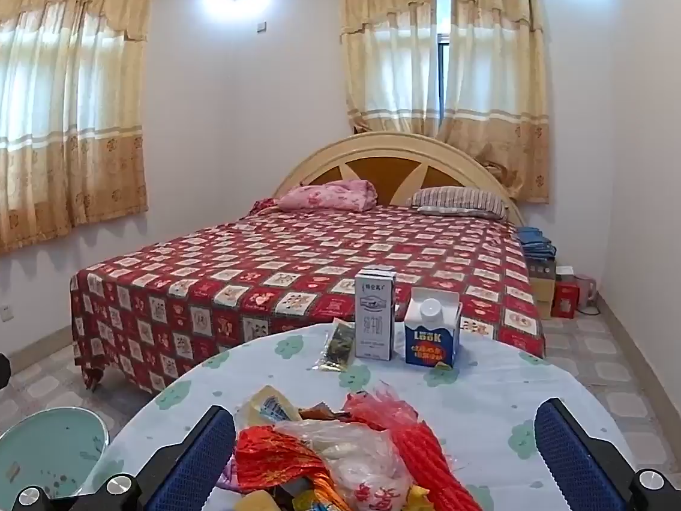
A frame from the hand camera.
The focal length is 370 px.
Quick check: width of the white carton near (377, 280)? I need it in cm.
5.7 centimetres
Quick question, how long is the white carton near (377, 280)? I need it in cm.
14.0 centimetres
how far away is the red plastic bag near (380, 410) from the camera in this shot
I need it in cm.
33.3 centimetres
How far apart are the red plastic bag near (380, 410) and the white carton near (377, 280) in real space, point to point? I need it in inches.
9.0 inches
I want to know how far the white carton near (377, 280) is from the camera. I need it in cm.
52.1 centimetres
